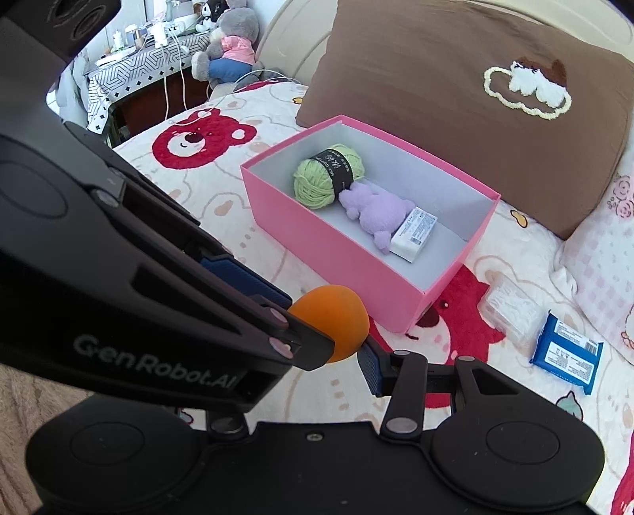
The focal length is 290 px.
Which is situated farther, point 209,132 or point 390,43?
point 209,132

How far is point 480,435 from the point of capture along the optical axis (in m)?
0.050

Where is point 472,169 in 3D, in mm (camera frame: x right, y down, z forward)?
(275, -181, 437)

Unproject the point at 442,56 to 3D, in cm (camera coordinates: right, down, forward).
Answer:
(21.5, -36.3, 36.0)

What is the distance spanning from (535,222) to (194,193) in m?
0.605

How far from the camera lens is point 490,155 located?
1.305 feet

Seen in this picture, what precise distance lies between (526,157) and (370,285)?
1.135ft

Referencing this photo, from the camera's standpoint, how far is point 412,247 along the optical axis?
37.4 centimetres

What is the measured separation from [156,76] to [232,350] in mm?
1240

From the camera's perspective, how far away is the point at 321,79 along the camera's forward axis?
511mm

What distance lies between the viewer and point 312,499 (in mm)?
39

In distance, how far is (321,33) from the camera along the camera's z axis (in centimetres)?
64.6

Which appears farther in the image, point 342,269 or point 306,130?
point 306,130

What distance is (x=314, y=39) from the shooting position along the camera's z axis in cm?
67.7

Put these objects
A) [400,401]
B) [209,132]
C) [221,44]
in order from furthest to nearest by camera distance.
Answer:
1. [221,44]
2. [209,132]
3. [400,401]

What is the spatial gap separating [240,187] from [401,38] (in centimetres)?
40.4

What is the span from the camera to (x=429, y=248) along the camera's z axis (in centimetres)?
39.3

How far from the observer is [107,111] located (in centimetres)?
74.7

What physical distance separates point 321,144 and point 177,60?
91.7cm

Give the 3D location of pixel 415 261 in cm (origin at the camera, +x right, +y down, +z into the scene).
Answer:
(13.7, -1.7, 38.5)

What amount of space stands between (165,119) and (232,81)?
31.1 centimetres

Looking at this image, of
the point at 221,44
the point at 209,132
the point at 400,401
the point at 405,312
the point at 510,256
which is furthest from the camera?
the point at 221,44

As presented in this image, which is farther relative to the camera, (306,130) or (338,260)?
(306,130)
